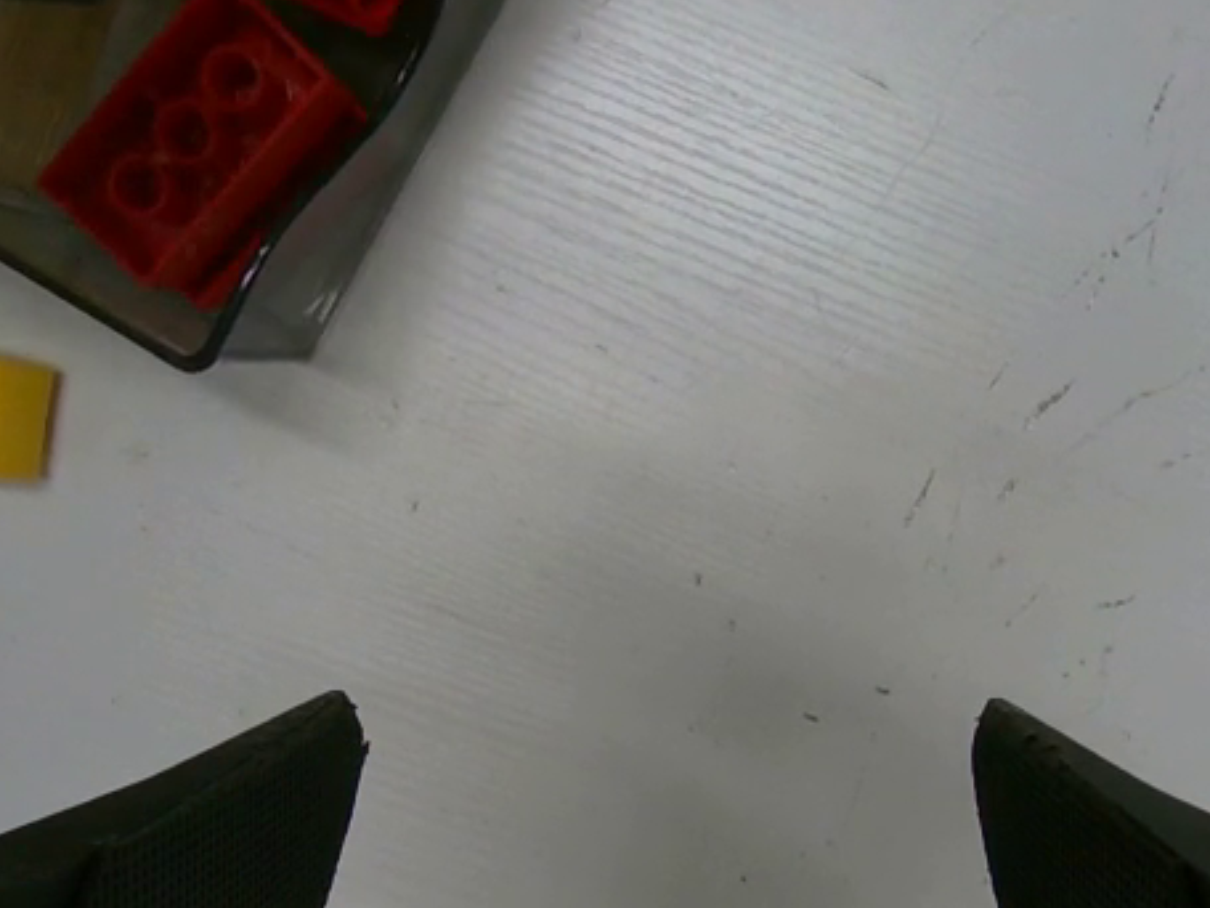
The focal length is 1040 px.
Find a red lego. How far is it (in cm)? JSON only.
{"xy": [224, 118], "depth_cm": 22.8}
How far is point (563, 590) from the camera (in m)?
0.295
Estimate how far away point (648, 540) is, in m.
0.292
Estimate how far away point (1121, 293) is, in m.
0.279
